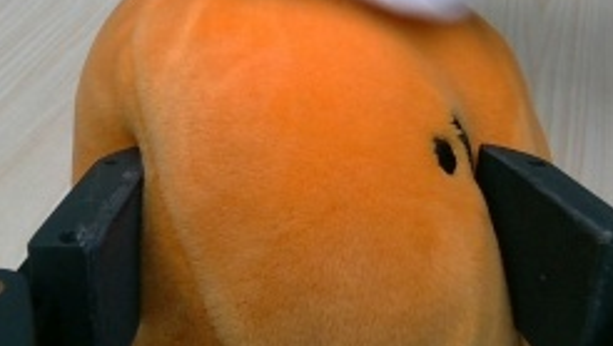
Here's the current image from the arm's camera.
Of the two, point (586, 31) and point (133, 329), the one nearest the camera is point (133, 329).
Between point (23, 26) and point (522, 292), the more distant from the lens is point (23, 26).
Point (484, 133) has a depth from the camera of 9.7 cm.
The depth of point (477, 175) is 9.2 cm.
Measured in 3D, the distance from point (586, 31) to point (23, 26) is 28.1 cm.
